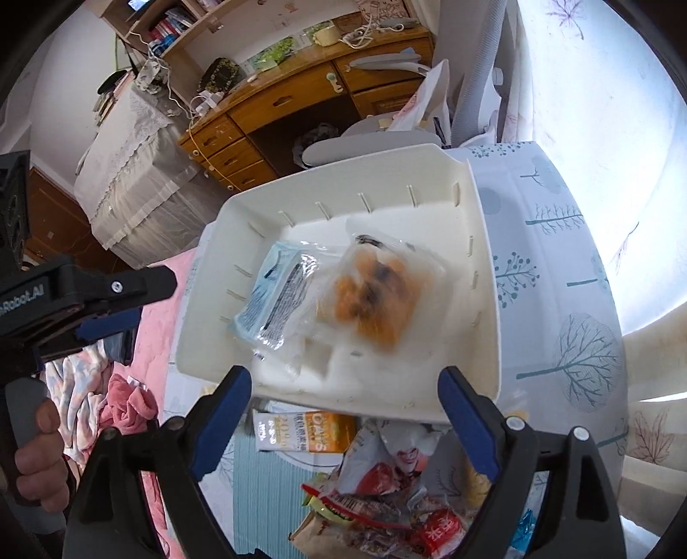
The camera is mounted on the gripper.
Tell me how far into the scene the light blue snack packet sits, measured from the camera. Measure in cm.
28.9 cm

